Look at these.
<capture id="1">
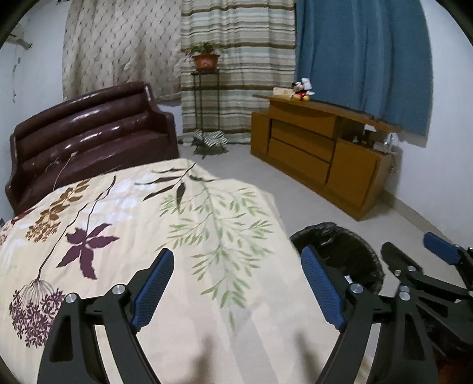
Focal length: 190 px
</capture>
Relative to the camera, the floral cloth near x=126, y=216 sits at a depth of 30 centimetres.
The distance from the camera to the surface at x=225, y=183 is 40 centimetres.
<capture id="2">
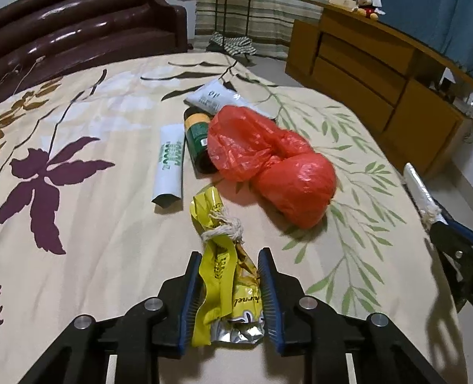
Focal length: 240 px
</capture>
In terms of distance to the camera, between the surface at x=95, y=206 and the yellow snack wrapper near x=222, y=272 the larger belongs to the surface at x=95, y=206.
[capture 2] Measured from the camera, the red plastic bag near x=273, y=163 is 15 centimetres away.
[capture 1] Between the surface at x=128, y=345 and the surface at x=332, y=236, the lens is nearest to the surface at x=128, y=345.
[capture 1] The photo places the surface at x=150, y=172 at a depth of 47 centimetres.
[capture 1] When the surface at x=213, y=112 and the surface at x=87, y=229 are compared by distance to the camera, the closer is the surface at x=87, y=229.
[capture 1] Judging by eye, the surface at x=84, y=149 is 145 centimetres from the camera.
